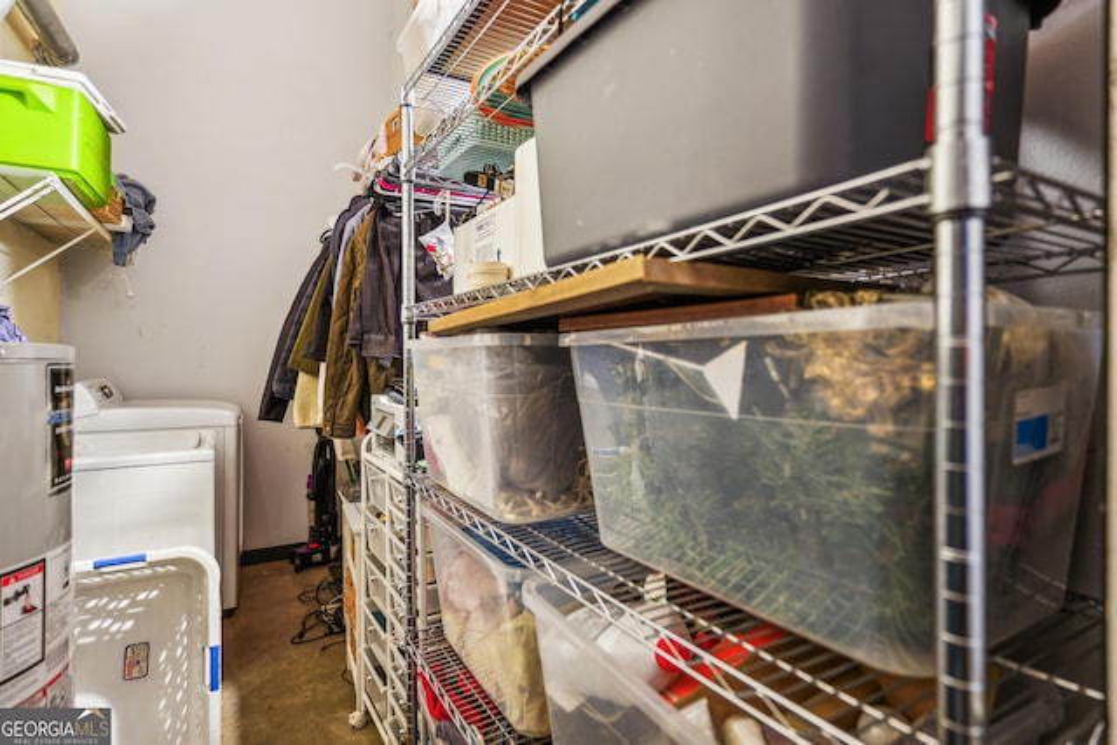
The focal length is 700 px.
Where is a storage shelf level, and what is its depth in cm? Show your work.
Location: (864, 238)
Edges: (409, 311), (1100, 211)
Size in the image = √((1100 - 409)² + (311 - 211)²) = 698 px
Actual size ≈ 89.0 cm
Depth = focal length · actual size / size in the image = 700 · 89.0 / 698 = 89.3 cm
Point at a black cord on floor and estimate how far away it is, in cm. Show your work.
Location: (323, 611)
Edges: (311, 641), (337, 564)
Size in the image = √((337 - 311)² + (641 - 564)²) = 81 px
Actual size ≈ 31.3 cm
Depth = focal length · actual size / size in the image = 700 · 31.3 / 81 = 270.5 cm
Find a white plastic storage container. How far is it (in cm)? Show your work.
Location: (836, 463)
Edges: (590, 447), (1077, 478)
Size in the image = √((1077 - 590)² + (478 - 447)²) = 488 px
Actual size ≈ 58.4 cm
Depth = focal length · actual size / size in the image = 700 · 58.4 / 488 = 83.8 cm
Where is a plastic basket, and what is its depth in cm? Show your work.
Location: (480, 145)
Edges: (438, 157), (533, 129)
Size in the image = √((533 - 438)² + (157 - 129)²) = 99 px
Actual size ≈ 25.0 cm
Depth = focal length · actual size / size in the image = 700 · 25.0 / 99 = 176.8 cm
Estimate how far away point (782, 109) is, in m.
0.796
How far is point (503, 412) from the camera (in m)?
1.253
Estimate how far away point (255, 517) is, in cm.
316.8
